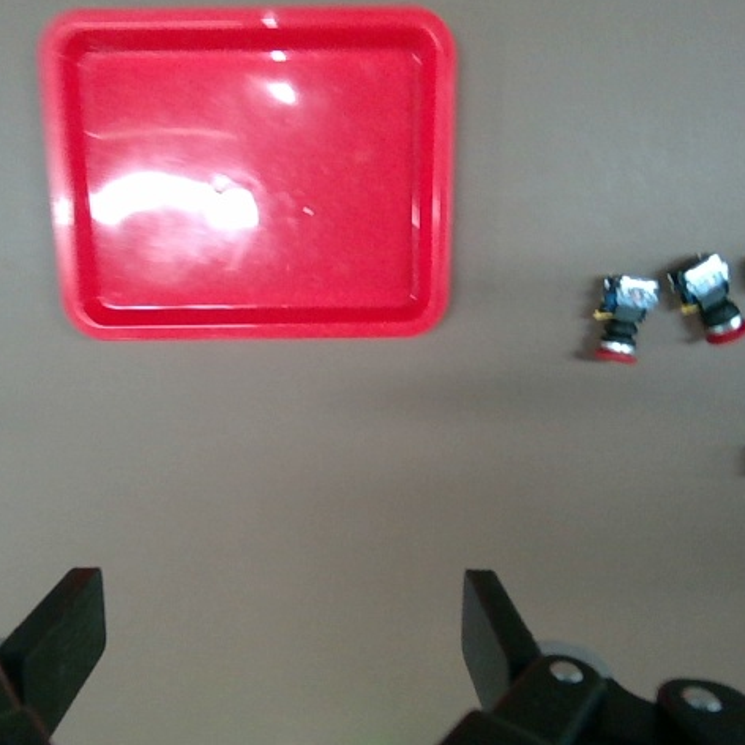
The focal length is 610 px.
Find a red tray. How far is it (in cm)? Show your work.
Location: (247, 319)
Edge pixels: (49, 175), (451, 171)
Size in pixels = √((451 - 49)² + (175 - 171)²) = 402 px
Real size ≈ 33.6 cm
Distance from the camera = focal length · real size / size in pixels = 610 · 33.6 / 402 = 51.0 cm
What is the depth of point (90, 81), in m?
0.514
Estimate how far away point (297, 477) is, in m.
0.590
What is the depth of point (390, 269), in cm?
55.1
